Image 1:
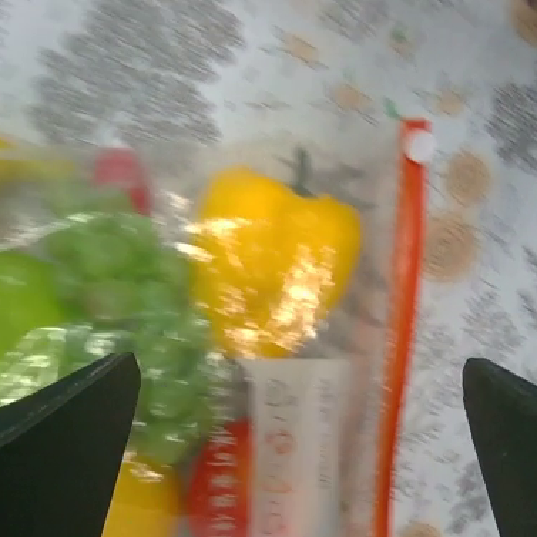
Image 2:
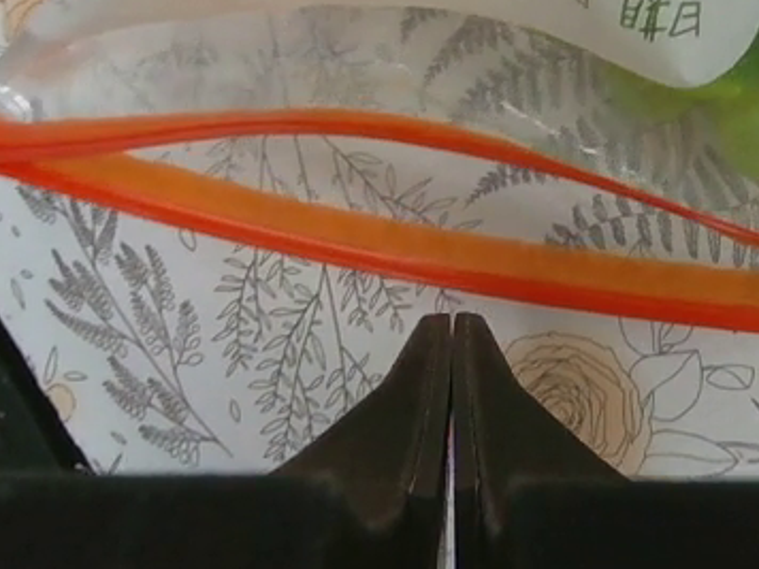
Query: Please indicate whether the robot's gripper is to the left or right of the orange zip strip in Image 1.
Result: left
